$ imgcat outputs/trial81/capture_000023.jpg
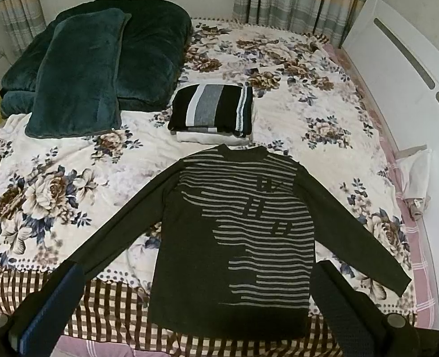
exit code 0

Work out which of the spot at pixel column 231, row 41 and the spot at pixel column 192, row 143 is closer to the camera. The spot at pixel column 192, row 143
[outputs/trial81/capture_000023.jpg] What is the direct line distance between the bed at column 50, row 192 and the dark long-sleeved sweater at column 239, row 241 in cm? 61.5cm
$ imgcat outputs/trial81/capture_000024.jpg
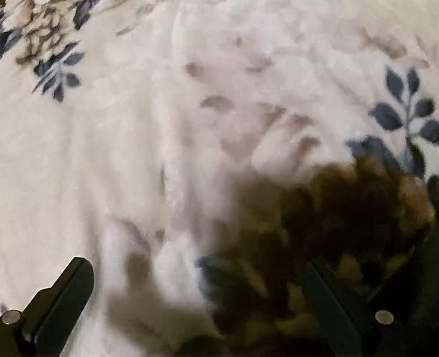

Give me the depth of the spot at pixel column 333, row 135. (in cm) 14.6cm
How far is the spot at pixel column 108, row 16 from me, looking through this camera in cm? 19.1cm
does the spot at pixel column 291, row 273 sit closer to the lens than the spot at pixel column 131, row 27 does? Yes
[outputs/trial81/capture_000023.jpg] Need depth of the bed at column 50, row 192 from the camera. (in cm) 77.1cm
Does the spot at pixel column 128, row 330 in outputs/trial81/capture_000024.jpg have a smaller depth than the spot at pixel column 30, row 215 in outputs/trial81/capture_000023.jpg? Yes
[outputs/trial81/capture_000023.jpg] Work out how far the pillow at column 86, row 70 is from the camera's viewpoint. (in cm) 92.7cm
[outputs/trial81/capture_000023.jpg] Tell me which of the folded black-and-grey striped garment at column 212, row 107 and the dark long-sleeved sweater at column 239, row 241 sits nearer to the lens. The dark long-sleeved sweater
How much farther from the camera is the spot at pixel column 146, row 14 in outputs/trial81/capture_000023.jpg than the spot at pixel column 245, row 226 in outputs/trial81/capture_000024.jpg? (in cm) 98.6cm
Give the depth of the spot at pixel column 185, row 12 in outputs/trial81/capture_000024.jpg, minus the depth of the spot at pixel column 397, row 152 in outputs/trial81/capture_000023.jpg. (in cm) -85.5cm
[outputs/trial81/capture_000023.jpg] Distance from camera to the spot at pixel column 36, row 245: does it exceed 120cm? No
